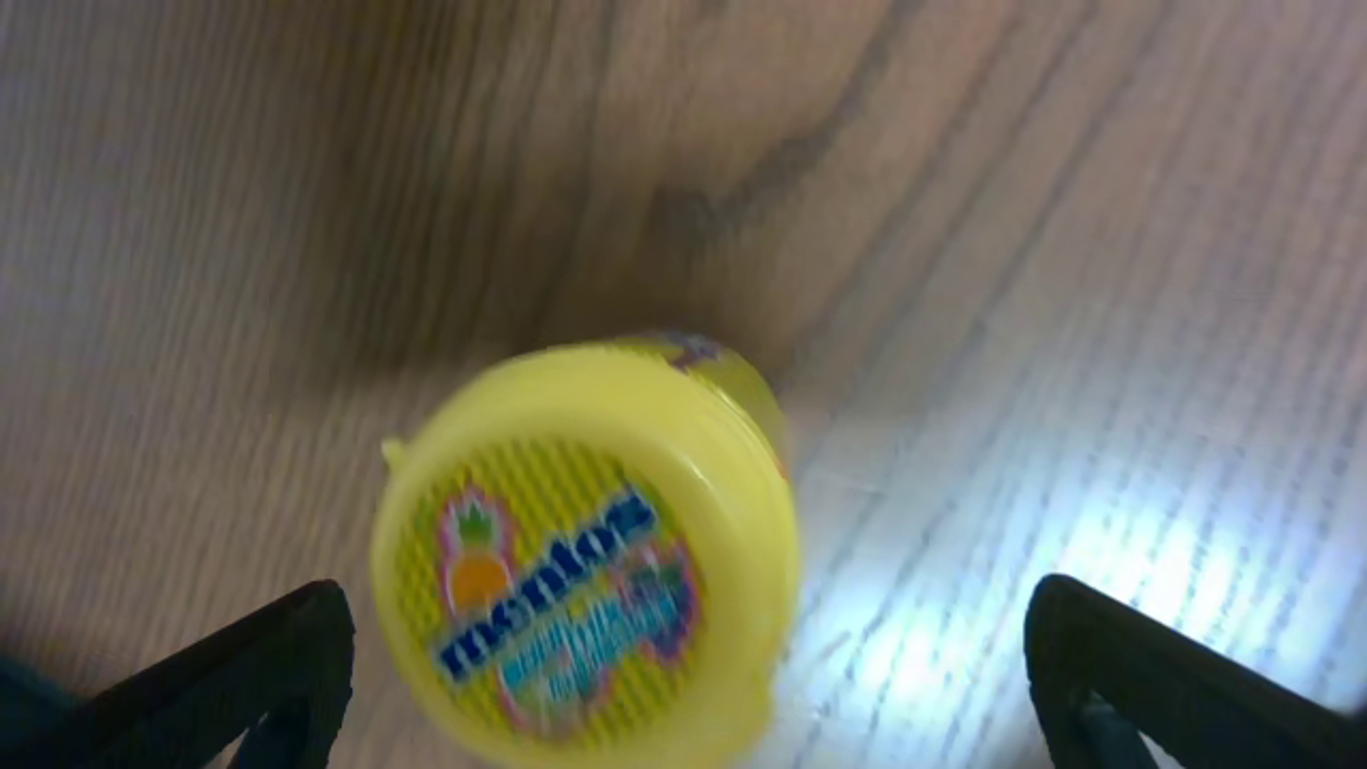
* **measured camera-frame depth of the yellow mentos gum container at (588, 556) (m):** 0.078
